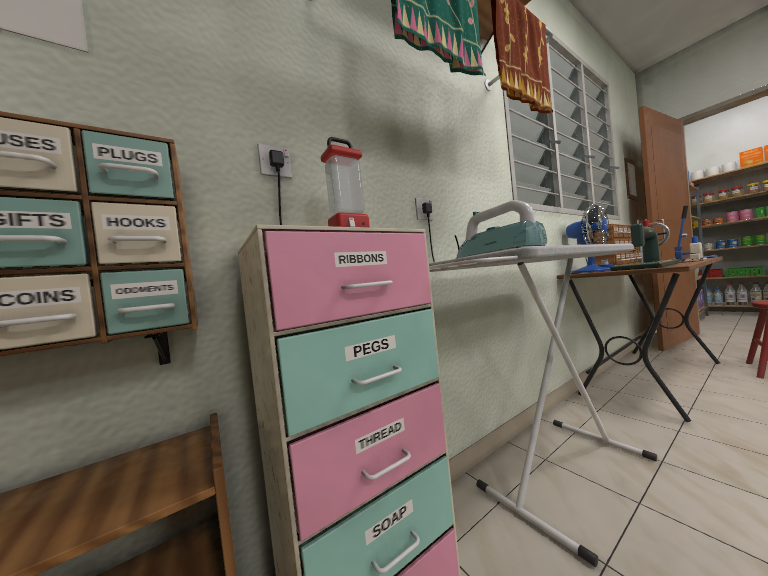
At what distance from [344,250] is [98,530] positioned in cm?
53.8

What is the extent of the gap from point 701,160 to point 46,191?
5715 millimetres

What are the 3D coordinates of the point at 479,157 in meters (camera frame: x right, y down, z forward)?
(0.454, -0.621, 1.282)

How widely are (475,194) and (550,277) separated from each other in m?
0.779

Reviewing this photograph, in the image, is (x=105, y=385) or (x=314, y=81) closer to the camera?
(x=105, y=385)

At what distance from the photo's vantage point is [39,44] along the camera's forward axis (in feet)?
1.716

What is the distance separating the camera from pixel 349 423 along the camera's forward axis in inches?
20.38

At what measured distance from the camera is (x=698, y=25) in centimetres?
226.9

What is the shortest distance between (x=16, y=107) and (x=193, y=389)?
0.638 meters

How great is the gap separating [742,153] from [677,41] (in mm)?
1670

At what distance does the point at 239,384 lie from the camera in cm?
68.9

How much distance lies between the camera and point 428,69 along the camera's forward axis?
1114mm

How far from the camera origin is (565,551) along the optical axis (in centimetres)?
78.1

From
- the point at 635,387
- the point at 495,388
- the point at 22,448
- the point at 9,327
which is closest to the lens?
the point at 9,327

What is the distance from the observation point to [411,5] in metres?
0.649

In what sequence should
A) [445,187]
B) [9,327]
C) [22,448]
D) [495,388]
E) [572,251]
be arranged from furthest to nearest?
[495,388]
[445,187]
[572,251]
[22,448]
[9,327]

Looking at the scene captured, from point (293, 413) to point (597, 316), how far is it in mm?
2320

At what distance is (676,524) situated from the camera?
824 mm

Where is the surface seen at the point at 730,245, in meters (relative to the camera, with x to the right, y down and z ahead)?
(4.059, -0.498, 3.155)

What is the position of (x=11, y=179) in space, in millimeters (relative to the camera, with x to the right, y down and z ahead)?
(-542, -158, 392)

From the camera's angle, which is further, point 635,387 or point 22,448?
point 635,387

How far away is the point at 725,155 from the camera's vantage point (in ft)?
10.837

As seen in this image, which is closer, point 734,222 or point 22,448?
point 22,448
